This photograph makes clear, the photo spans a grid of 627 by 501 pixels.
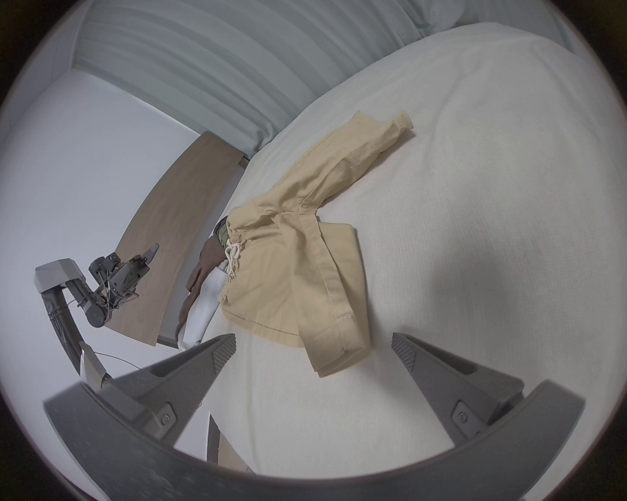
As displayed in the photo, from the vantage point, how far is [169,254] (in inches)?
30.99

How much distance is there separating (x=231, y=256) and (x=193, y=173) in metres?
1.017

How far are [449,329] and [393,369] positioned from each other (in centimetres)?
4.9

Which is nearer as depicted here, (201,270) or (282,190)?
(282,190)

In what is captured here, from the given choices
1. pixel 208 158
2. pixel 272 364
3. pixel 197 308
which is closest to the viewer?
pixel 272 364

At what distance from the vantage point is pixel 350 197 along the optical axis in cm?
21.4

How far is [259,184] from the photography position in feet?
2.064

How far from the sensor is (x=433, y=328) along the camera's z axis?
0.094 metres

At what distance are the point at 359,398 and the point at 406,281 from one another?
0.332ft

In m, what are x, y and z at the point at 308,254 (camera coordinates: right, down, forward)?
(-0.005, 0.003, 0.185)

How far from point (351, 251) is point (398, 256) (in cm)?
4.8

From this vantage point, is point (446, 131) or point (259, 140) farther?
point (259, 140)

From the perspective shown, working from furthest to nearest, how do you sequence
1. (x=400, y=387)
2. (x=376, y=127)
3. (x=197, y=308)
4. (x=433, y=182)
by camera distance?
1. (x=197, y=308)
2. (x=376, y=127)
3. (x=433, y=182)
4. (x=400, y=387)

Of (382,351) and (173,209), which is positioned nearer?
(382,351)

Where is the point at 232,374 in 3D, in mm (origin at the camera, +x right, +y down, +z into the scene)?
(-139, 213, 235)

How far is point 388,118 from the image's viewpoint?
0.771 ft

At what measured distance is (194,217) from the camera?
3.041ft

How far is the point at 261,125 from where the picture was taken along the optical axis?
105.0 centimetres

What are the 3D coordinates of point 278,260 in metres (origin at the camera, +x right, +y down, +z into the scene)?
(-0.057, 0.014, 0.275)

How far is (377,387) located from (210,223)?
119.3 cm

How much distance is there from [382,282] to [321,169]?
163 mm

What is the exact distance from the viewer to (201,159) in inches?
39.59

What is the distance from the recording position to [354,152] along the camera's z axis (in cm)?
18.7
